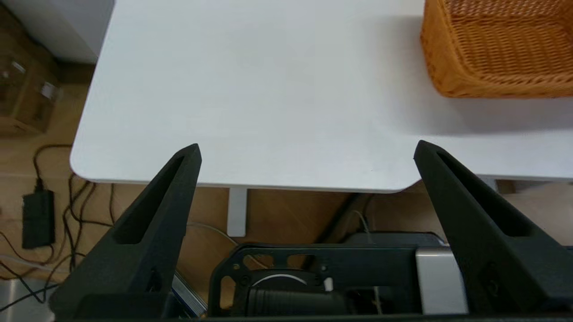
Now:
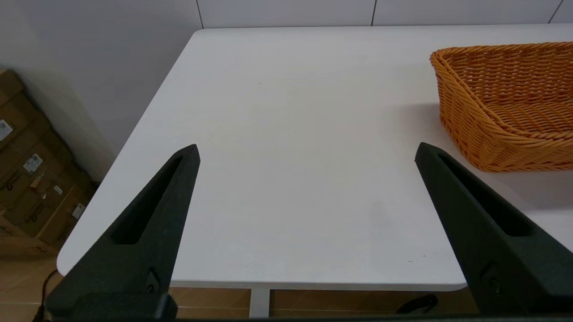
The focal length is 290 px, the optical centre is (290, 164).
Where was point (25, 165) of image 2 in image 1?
out of view
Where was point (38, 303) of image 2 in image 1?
[34, 176]
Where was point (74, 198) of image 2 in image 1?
[40, 76]
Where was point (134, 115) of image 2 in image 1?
out of view
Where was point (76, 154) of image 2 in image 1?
[27, 25]
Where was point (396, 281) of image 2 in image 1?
[351, 186]
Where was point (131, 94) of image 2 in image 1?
out of view
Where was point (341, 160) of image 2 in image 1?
[320, 76]
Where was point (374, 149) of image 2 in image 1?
[351, 66]
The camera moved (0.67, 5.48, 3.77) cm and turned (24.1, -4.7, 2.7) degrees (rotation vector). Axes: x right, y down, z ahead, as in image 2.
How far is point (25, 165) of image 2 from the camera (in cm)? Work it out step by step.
Match in image 1: out of view, so can't triangulate
Depth: about 87.0 cm
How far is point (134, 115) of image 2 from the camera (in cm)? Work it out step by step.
Match in image 1: out of view, so can't triangulate
Depth: about 88.5 cm
